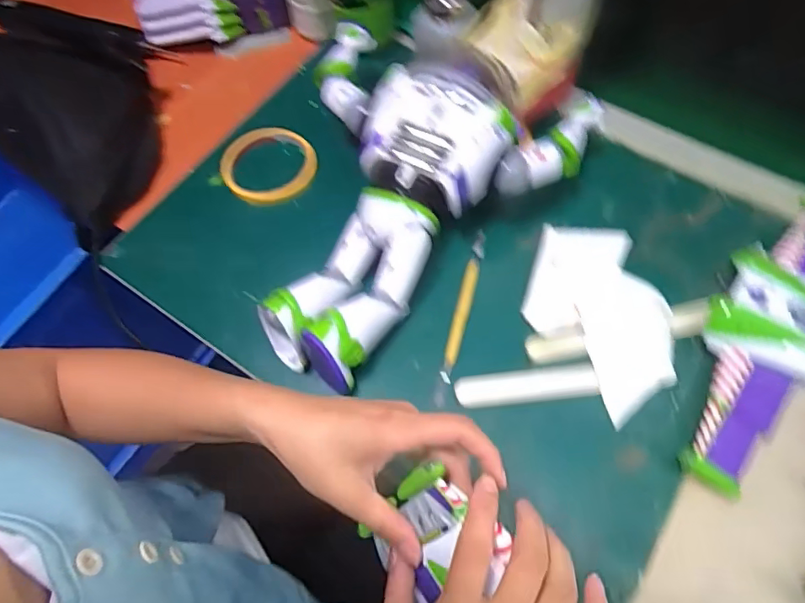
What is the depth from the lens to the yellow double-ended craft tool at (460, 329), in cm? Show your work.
Edge pixels: (482, 232), (437, 408)
Physical size across the view ≈ 15.6 cm
Size in pixels = √((482 − 437)² + (408 − 232)²) = 182 px
Focal length ≈ 520 px
Depth = focal length × physical size ÷ size in pixels = 520 × 15.6 ÷ 182 = 44.6 cm
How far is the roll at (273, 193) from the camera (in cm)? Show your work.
Edge pixels: (218, 165), (317, 165)
Physical size across the view ≈ 10.0 cm
Size in pixels = 317 − 218 = 99 px
Depth = focal length × physical size ÷ size in pixels = 520 × 10.0 ÷ 99 = 52.5 cm
